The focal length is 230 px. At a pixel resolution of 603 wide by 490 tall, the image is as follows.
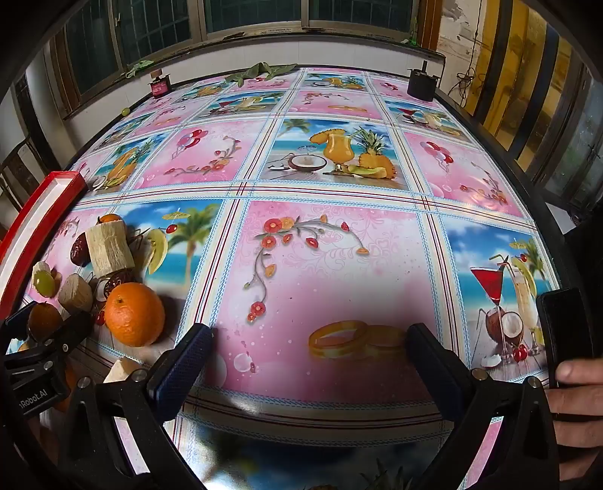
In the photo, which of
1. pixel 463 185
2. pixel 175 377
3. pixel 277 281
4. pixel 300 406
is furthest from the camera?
pixel 463 185

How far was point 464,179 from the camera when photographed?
0.189 metres

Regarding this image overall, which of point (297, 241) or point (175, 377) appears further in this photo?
point (297, 241)

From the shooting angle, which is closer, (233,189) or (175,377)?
(175,377)

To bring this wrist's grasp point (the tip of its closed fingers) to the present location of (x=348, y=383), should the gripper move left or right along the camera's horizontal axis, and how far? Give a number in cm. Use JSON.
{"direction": "right", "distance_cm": 1.9}

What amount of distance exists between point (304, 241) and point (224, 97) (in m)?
0.371

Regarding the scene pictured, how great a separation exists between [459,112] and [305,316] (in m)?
0.470

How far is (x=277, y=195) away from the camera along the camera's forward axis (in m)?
0.169

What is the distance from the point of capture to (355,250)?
5.58 inches

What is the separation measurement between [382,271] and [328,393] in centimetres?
7.5

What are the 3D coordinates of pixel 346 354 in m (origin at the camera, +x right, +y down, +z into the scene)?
(0.019, 0.047, 0.107)

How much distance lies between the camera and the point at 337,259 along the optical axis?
13.8 cm

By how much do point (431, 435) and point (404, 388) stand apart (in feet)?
0.109

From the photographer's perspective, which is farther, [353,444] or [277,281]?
[277,281]

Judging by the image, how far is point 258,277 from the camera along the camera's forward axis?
13.2cm

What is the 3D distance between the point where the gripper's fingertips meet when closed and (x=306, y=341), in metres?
0.018

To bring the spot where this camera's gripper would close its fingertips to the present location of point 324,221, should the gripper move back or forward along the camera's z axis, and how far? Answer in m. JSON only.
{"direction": "forward", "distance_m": 0.025}

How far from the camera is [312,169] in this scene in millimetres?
187

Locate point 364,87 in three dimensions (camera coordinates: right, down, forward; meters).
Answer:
(0.111, -0.338, 0.354)

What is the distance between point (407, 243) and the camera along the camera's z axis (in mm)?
145

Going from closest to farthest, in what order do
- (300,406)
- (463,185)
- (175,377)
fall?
(175,377) < (300,406) < (463,185)

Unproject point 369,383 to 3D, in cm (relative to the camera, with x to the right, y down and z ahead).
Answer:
(3.0, 6.0, 9.8)

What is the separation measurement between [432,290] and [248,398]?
11.8cm

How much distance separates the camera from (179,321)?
0.378ft

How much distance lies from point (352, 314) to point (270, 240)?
6.8 centimetres

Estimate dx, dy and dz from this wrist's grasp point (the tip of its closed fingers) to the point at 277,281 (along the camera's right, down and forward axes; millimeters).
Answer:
(-18, -24, 1)

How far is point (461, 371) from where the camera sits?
2.55 inches
